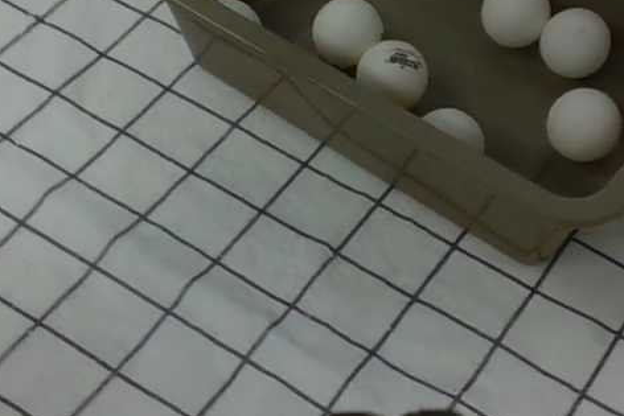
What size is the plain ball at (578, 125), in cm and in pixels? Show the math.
True size: about 4.0 cm
Endpoints: (546, 125), (622, 125)
Size in pixels = 622 - 546 = 76 px
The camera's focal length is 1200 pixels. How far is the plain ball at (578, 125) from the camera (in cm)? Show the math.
Depth = focal length * true size / size in pixels = 1200 * 4.0 / 76 = 63.2 cm
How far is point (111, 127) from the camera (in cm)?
68.1
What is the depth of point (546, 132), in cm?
68.5
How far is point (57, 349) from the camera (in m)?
0.585
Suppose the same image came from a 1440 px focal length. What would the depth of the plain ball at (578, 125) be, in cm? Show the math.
Depth = focal length * true size / size in pixels = 1440 * 4.0 / 76 = 75.8 cm
